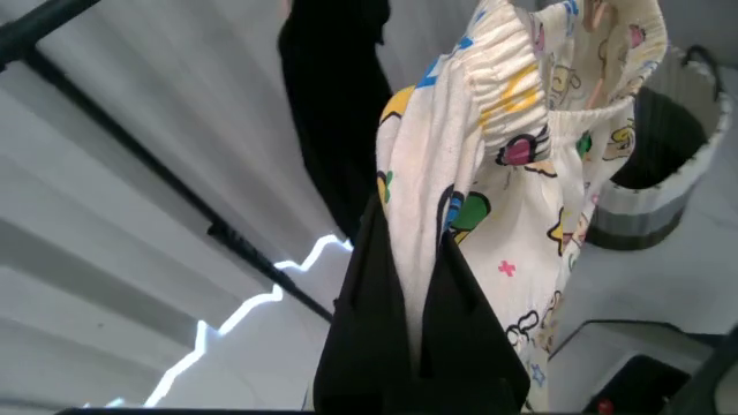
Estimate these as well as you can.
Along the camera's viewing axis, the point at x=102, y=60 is 83.9 cm out.
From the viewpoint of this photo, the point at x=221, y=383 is 132.1 cm away.
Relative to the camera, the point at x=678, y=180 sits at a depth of 74.2 cm.
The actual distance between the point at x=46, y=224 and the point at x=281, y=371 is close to 81.1 cm.
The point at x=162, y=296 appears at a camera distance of 127.3 cm.
